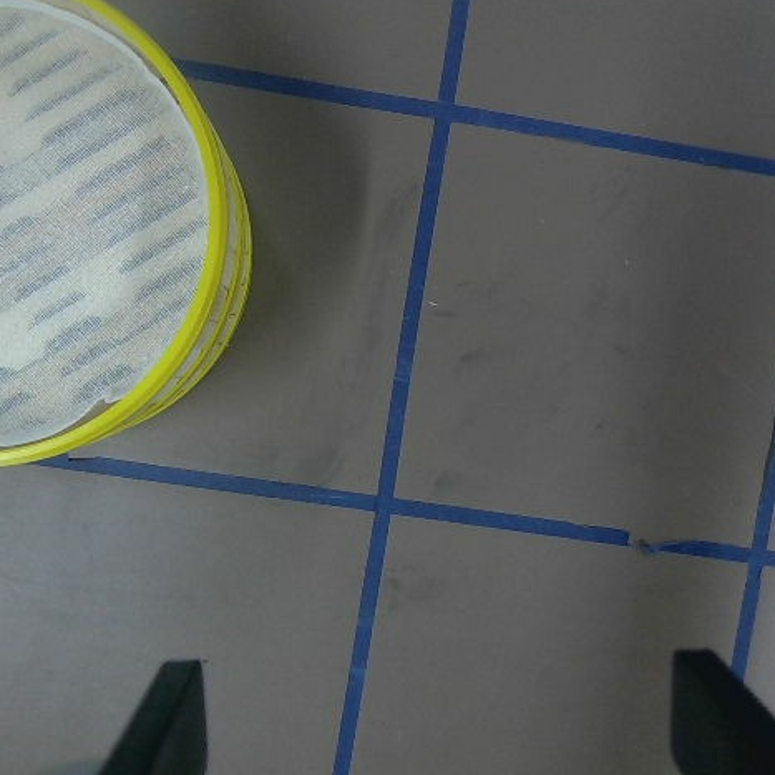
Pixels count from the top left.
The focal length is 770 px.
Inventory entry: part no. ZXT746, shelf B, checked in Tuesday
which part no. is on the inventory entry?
ZXT746

Camera view: the steamer at 24,241 left or right of the gripper?
My answer: left.

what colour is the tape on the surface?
Dark blue

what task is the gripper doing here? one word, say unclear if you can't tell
Unclear

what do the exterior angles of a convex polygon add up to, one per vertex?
They always add up to 360 degrees.

From the wrist camera's point of view, how high or low is the steamer at 24,241 relative to the gripper's aim?
Jog 11 centimeters up.

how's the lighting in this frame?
It's fairly dim, with soft shadows on the grey surface.

